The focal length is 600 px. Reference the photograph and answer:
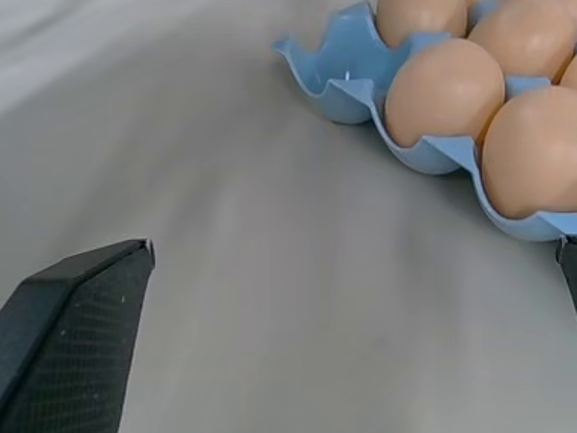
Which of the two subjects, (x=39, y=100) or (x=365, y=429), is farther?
(x=39, y=100)

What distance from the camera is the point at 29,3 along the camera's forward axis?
311 mm

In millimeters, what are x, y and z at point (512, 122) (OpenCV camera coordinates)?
(72, -30, 186)

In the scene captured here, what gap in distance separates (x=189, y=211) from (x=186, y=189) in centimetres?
1.2

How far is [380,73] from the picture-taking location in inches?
9.46

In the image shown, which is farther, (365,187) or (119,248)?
(365,187)

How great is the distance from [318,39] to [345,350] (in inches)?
6.89

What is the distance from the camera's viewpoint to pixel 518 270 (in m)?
0.21

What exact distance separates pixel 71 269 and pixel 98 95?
197mm

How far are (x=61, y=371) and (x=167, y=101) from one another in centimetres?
20.5

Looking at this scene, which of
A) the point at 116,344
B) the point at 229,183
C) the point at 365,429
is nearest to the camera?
the point at 116,344

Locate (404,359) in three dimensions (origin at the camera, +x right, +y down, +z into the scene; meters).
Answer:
(0.035, 0.043, 0.180)

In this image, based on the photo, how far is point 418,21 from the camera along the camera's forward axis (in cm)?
24.6

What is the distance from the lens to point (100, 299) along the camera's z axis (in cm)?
8.2

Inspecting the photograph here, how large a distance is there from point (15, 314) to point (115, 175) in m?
0.17

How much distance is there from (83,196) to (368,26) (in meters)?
0.13

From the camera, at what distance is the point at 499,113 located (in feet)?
0.63

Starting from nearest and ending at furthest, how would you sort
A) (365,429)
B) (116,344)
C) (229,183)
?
1. (116,344)
2. (365,429)
3. (229,183)

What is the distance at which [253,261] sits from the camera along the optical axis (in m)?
0.21

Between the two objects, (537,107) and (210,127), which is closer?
(537,107)

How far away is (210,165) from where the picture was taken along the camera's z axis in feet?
0.78

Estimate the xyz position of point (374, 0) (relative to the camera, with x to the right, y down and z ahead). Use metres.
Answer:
(0.048, -0.120, 0.326)

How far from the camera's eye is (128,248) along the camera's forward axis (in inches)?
3.85
